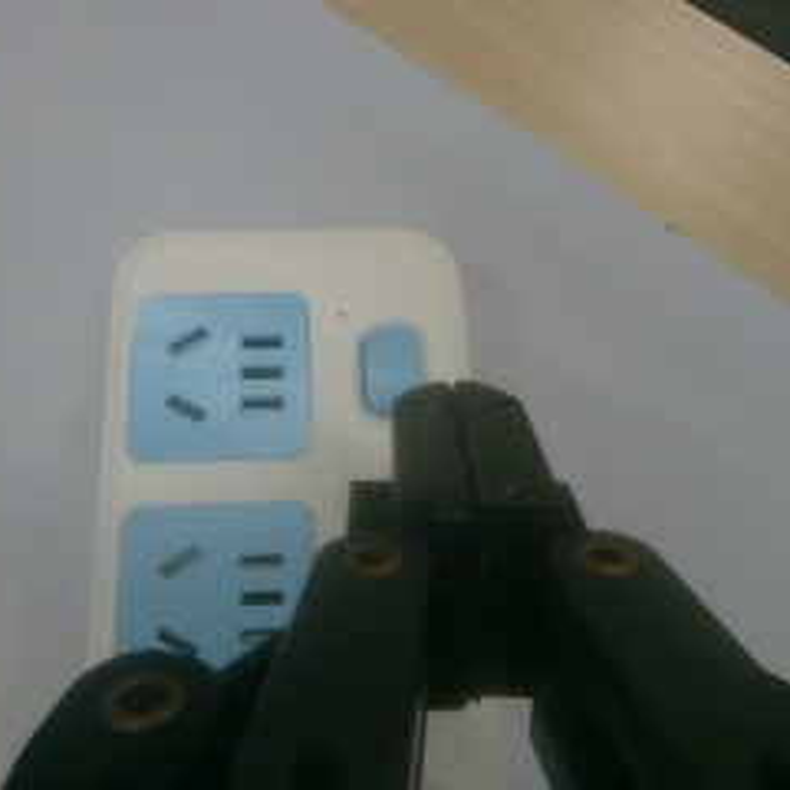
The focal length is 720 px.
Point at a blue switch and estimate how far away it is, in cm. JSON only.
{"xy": [393, 363], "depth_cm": 14.3}
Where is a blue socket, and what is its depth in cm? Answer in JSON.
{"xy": [218, 376], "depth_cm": 13.9}
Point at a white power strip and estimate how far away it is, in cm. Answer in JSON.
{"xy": [185, 478], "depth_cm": 13.3}
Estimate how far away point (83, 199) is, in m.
0.18
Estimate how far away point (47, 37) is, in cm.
19.8
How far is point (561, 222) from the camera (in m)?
0.19
